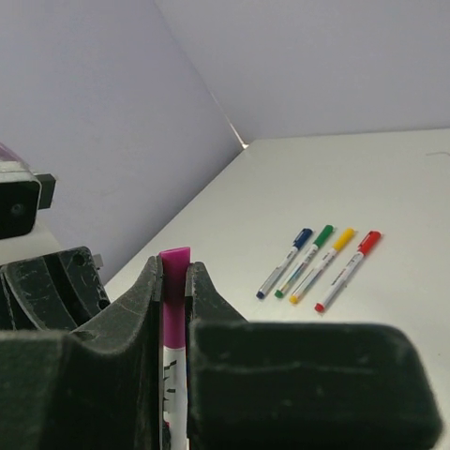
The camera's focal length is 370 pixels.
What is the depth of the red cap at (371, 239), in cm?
51.2
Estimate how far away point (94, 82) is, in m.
0.82
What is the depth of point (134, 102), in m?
0.87
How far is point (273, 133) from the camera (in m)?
0.92
